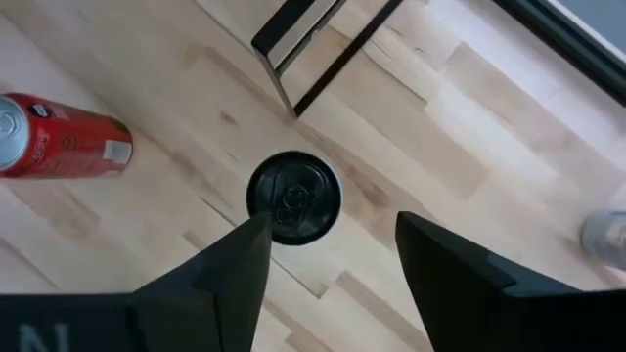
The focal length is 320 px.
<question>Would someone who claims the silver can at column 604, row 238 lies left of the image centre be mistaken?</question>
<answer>yes</answer>
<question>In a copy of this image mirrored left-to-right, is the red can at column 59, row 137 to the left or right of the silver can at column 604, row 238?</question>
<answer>right</answer>
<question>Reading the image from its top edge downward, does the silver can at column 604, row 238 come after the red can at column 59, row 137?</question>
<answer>yes</answer>
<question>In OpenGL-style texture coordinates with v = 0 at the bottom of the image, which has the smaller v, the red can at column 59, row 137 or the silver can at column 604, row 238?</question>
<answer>the silver can</answer>
